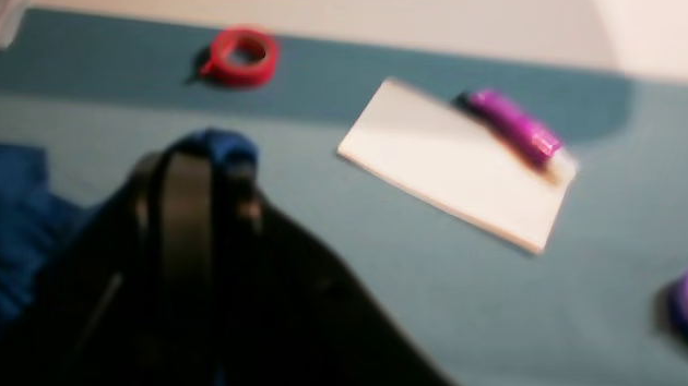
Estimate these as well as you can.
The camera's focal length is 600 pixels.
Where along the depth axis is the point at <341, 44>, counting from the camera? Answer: I'd estimate 18.8 in.
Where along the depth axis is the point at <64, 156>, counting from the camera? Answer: I'd estimate 14.2 in.
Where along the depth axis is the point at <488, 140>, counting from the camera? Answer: I'd estimate 17.6 in.
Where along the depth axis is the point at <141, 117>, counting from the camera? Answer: I'd estimate 15.5 in.
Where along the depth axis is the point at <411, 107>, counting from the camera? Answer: I'd estimate 17.7 in.
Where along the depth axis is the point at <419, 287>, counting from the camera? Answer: I'd estimate 14.4 in.
